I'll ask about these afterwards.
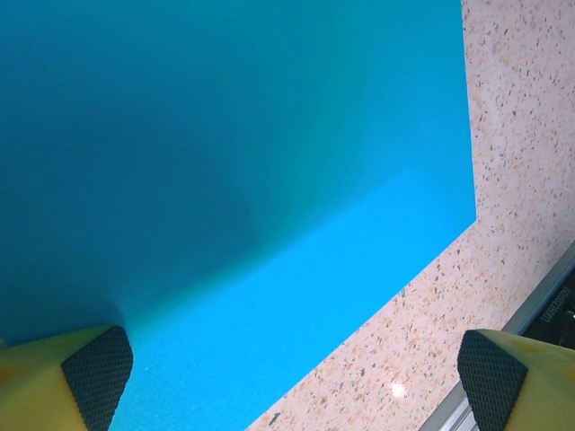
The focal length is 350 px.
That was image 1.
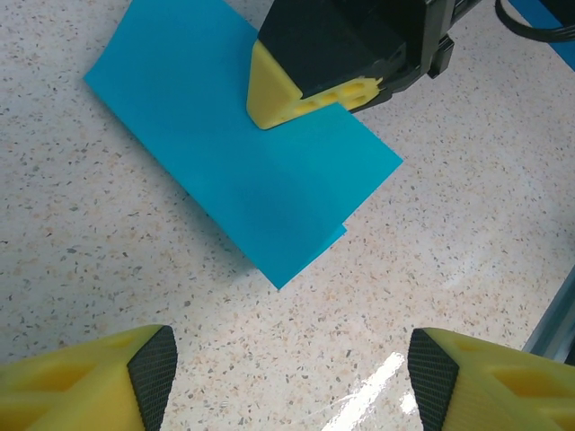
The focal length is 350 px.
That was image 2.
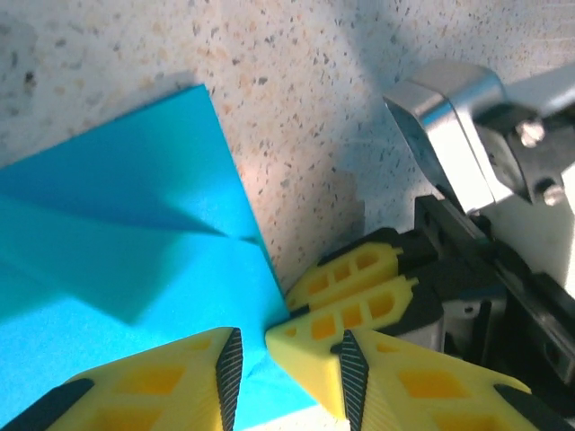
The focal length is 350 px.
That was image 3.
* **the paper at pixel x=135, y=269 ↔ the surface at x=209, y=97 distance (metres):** 0.055
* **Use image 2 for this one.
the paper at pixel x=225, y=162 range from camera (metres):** 0.189
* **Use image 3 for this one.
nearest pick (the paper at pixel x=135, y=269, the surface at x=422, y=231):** paper at pixel x=135, y=269
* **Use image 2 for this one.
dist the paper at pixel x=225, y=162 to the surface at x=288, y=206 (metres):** 0.044
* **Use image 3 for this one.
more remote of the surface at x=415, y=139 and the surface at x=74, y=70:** surface at x=415, y=139
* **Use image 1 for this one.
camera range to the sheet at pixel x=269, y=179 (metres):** 0.109
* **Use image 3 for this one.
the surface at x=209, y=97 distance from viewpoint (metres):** 0.104
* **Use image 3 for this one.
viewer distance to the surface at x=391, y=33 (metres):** 0.152
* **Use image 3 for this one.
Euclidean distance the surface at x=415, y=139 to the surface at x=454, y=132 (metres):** 0.017
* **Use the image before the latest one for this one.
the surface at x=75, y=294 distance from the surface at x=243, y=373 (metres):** 0.108
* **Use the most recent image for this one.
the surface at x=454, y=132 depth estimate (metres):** 0.096
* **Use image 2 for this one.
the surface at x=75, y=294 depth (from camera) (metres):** 0.198
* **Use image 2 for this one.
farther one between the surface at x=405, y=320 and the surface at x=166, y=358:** surface at x=405, y=320
